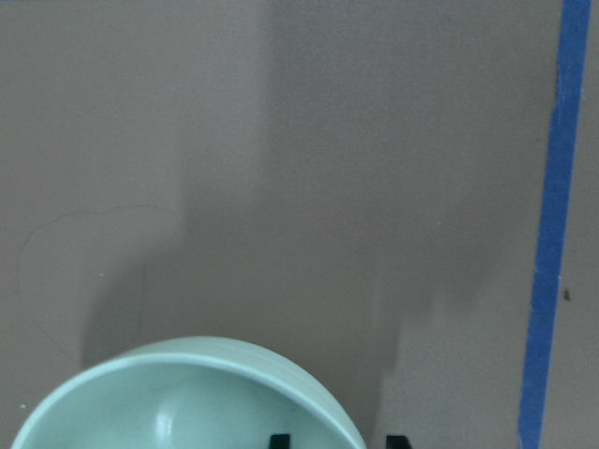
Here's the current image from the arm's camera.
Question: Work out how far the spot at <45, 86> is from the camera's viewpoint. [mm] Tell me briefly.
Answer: It's 183 mm away.

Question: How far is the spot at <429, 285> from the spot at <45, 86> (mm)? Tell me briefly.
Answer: They're about 183 mm apart.

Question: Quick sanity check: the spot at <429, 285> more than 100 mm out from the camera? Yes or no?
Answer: Yes

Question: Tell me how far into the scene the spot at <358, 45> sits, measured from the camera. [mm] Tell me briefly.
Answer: Around 169 mm.

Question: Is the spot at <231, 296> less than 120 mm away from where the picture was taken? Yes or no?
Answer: No

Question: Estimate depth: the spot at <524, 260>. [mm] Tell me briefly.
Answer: The spot at <524, 260> sits about 175 mm away.

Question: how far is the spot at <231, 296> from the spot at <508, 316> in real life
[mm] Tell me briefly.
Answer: Estimated: 117 mm.

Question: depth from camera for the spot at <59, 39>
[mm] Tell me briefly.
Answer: Estimated at 180 mm.

